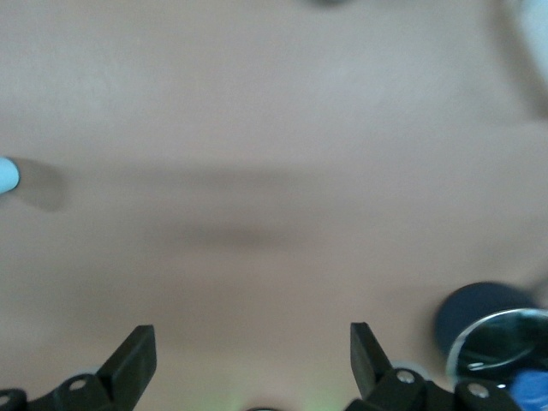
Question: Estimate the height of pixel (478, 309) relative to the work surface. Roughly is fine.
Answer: 6 centimetres

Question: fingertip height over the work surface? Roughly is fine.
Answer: 35 centimetres

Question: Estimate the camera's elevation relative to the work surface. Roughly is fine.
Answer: 49 centimetres

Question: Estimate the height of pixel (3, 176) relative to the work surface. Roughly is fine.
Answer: 4 centimetres

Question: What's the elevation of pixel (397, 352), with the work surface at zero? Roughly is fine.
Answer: 0 centimetres

